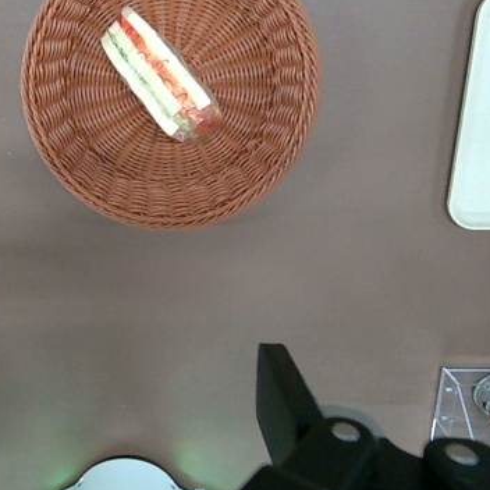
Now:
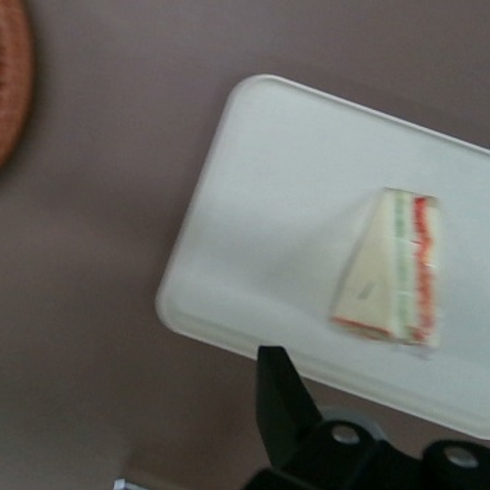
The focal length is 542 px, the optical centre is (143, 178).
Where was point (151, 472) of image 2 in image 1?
[467, 354]
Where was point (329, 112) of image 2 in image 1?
out of view
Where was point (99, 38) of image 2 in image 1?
[343, 2]
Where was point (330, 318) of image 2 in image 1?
out of view
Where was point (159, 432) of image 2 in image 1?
[467, 318]
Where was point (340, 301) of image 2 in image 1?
out of view
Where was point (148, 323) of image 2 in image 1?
[439, 232]
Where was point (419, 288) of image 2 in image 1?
out of view
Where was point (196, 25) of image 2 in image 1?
out of view
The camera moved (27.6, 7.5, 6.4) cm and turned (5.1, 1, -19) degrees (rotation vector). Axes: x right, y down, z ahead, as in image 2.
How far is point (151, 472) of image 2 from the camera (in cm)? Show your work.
In image 1: (467, 354)
Lens distortion: small
Without the rotation = (467, 354) rotated by (-5.1, -1, 19) degrees = (383, 505)
Shift in x = 383 - 151 = 232 px
Pixels from centre = 383 - 143 = 240 px
Depth = (focal length · move right - pixels from centre · move ahead) / shift = (542 · 27.6 - 240 · 6.4) / 232 = (14959.2 - 1536) / 232 = 13423.2 / 232 = 57.9 cm
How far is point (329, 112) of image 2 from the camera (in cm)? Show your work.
In image 1: out of view, so can't triangulate
Depth ≈ 49.5 cm
